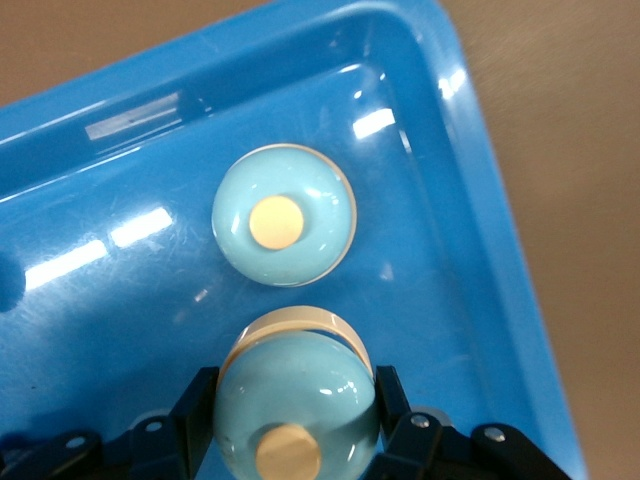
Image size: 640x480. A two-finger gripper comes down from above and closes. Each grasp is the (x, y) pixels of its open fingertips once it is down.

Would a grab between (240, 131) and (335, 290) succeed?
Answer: Yes

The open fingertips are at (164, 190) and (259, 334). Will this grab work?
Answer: No

